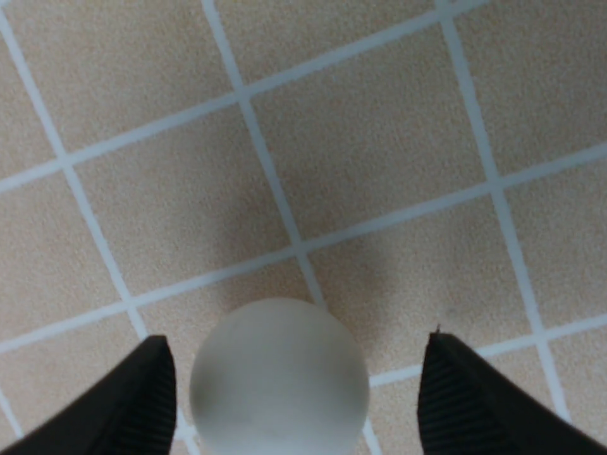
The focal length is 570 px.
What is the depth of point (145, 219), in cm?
14.4
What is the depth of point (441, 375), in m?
0.103
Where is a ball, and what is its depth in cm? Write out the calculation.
Pixel: (278, 381)
Opposite edges: (191, 376), (367, 376)
Apparent size = 367 − 191 = 176 px
True size ≈ 3.7 cm
Depth = focal length × true size ÷ apparent size = 570 × 3.7 ÷ 176 = 12.0 cm
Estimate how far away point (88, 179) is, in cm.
14.3
